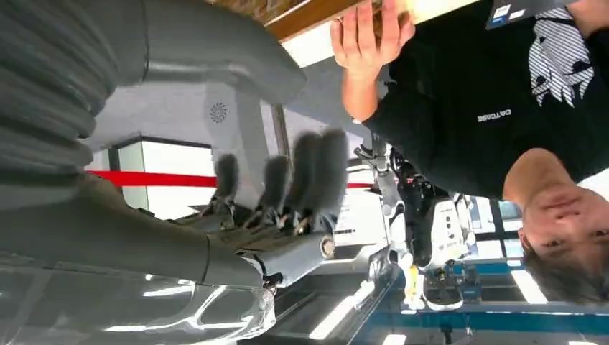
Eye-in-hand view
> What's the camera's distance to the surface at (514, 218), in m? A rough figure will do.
Approximately 7.63 m
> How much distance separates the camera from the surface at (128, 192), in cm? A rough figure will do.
Approximately 317 cm
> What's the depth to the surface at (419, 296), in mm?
Approximately 1881 mm
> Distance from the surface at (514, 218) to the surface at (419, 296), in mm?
Approximately 7304 mm
